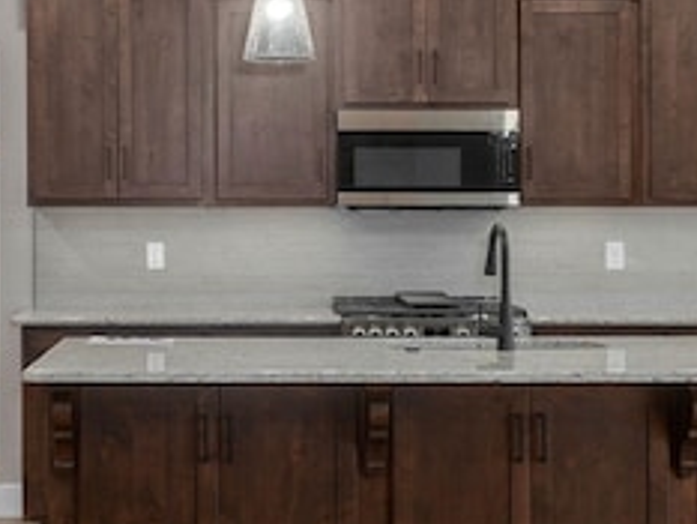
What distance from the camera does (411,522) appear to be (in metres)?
4.07

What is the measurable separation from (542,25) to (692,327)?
1.33 metres

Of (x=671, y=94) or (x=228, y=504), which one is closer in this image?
(x=228, y=504)

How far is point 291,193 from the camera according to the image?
611 centimetres

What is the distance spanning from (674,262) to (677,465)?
2582 mm

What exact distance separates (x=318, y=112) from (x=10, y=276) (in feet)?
4.77

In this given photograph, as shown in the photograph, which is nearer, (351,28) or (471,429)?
(471,429)

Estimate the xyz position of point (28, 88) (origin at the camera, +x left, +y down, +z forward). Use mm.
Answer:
(1279, -693, 6008)

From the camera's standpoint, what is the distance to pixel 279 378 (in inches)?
151

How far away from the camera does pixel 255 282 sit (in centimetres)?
643

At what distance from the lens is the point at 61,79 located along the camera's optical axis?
19.6 feet

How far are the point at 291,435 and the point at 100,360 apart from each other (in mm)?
544

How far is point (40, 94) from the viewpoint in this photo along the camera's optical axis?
19.6 ft

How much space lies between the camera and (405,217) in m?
6.45

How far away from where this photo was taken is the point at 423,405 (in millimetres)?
4082

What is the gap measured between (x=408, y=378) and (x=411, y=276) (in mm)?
2638

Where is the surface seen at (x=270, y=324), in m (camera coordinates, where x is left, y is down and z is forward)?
(0.30, 0.24, 5.88)

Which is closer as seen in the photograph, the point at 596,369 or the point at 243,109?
the point at 596,369

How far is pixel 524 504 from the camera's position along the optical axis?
4.09 metres

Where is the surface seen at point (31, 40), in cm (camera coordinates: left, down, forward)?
(126, -88, 595)

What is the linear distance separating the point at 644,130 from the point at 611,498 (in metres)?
2.44
